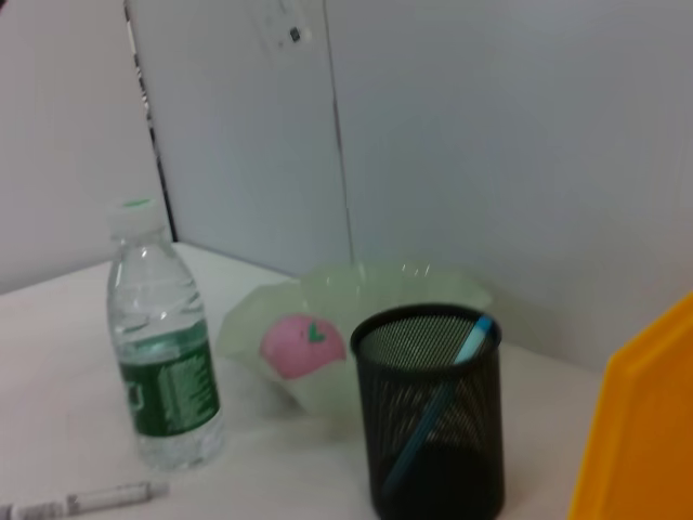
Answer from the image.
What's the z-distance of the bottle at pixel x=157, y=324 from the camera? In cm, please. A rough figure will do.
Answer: 41 cm.
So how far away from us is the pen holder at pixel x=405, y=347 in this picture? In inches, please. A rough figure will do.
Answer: 16 in.
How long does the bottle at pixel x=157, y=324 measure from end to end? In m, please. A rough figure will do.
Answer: 0.18 m.
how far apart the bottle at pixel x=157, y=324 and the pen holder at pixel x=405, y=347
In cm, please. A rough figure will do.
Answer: 15 cm.
